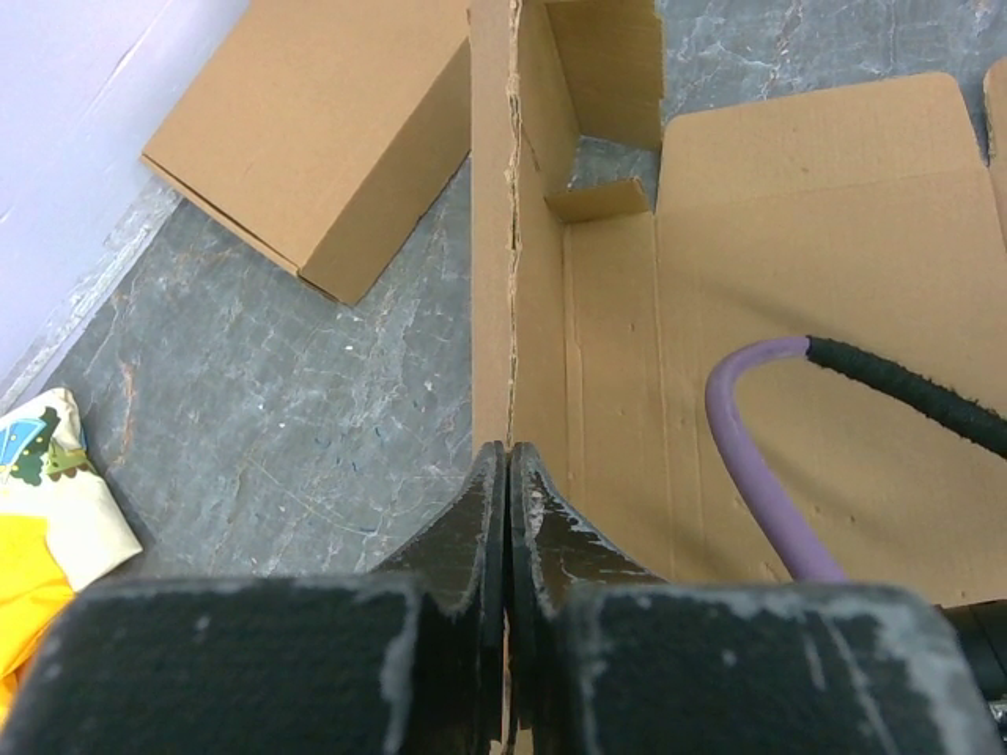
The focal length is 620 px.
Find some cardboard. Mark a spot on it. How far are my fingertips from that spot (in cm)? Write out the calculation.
Where the fingertips would meet: pixel (503, 456), depth ≈ 14.9 cm
Cardboard: pixel (317, 137), depth ≈ 39.6 cm
Forward = object depth − fingertip depth = 39.6 − 14.9 = 24.7 cm
Right of the fingertips ≈ -12.5 cm
Down from the fingertips ≈ -17.4 cm
Straight-line distance = √(forward² + right² + down²) = √(24.7² + (-12.5)² + (-17.4)²) = 32.7 cm
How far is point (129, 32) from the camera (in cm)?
42.1
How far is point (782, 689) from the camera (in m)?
0.031
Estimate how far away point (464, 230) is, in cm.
42.1
